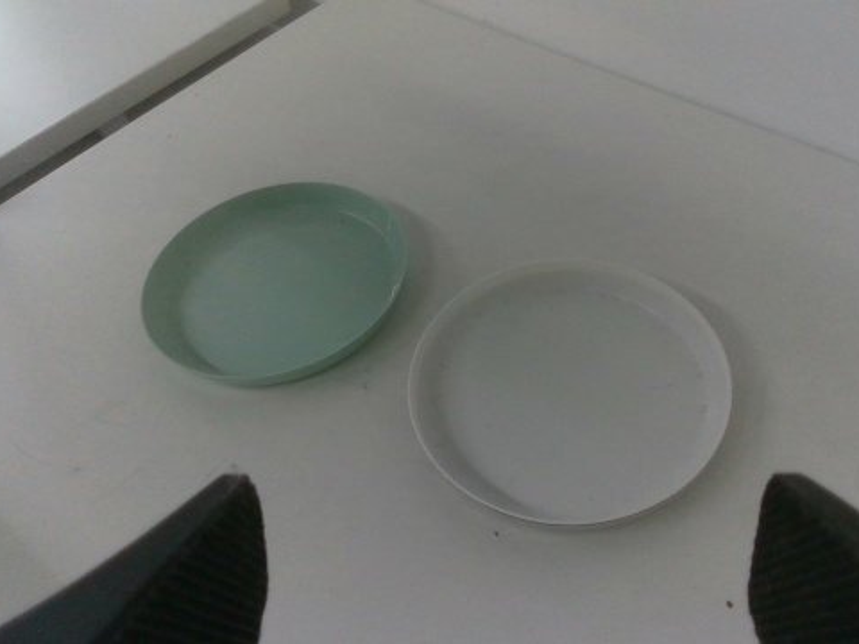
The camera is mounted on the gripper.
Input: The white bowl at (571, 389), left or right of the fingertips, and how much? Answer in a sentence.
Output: It's 5.8 centimetres right.
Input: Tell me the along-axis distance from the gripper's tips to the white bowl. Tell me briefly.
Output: Estimated 34.9 centimetres.
